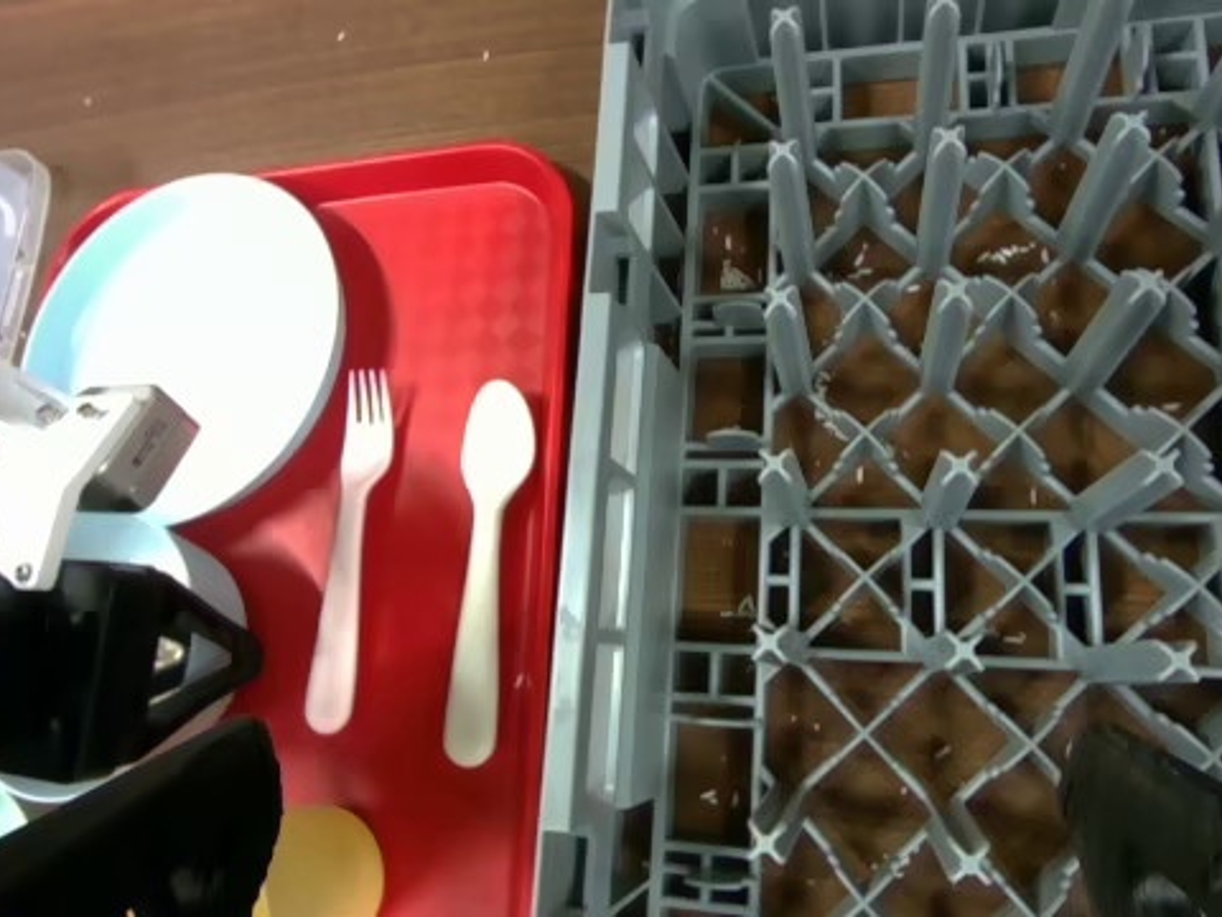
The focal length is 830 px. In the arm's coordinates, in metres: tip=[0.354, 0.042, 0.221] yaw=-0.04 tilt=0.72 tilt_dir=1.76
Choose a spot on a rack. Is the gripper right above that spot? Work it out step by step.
Rack: at (630, 510)
Where the gripper would land: (793, 709)
Error right in the picture: about -0.047 m
Error up in the picture: about 0.063 m
Picture right, in the arm's axes = (cos(yaw), sin(yaw)) = (cos(-0.04), sin(-0.04)) = (0.999, -0.040)
Picture up, in the arm's axes = (-sin(yaw), cos(yaw)) = (0.040, 0.999)
Move = error right * picture right + error up * picture up = -0.047 * (0.999, -0.040) + 0.063 * (0.040, 0.999) = (-0.044, 0.065) m
Target = tip + move = (0.354, 0.042) + (-0.044, 0.065) = (0.310, 0.107) m
Distance to move = sqrt((-0.044)^2 + 0.065^2) = 0.078 m
Lined up (within 0.02 m)? 0.078 >= 0.02, so no
